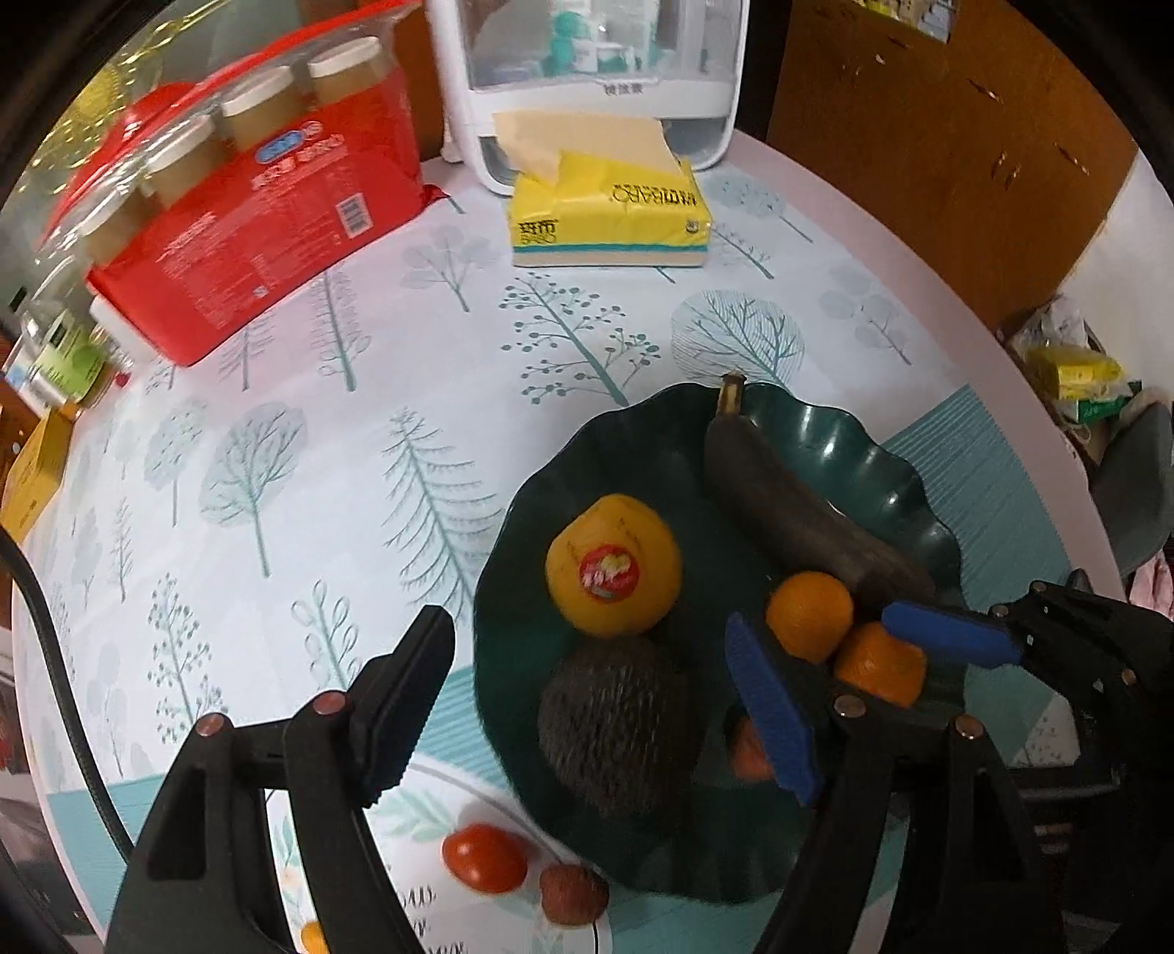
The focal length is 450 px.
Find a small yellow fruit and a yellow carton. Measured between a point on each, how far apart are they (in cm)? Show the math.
Small yellow fruit: pixel (613, 568), depth ≈ 15.0 cm
Yellow carton: pixel (605, 213), depth ≈ 24.9 cm
Difference across the image ≈ 20.6 cm
Depth difference = 24.9 - 15.0 = 9.9 cm
Total distance = √(difference across the image² + depth difference²) = √(20.6² + 9.9²) = 22.9 cm
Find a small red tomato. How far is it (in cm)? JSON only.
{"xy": [483, 856], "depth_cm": 13.5}
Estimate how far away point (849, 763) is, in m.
0.057
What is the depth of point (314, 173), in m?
0.224
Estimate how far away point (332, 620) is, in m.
0.198
